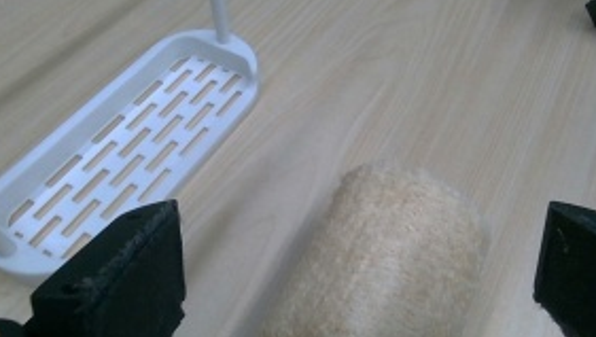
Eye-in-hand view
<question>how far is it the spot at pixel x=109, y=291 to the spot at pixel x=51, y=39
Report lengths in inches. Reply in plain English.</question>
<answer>Close to 11.1 inches.</answer>
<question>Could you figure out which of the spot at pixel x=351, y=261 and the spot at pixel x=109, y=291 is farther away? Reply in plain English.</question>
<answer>It would be the spot at pixel x=351, y=261.</answer>
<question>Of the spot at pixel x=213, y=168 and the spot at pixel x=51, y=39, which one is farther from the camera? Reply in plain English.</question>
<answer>The spot at pixel x=51, y=39 is farther.</answer>
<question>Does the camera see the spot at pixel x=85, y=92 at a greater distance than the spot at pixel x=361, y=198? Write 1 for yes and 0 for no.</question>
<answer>1</answer>
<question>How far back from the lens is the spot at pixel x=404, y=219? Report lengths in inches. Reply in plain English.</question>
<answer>I'd estimate 6.1 inches.</answer>
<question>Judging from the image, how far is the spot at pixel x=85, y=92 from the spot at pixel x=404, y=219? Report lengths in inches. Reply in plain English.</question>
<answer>approx 8.1 inches</answer>
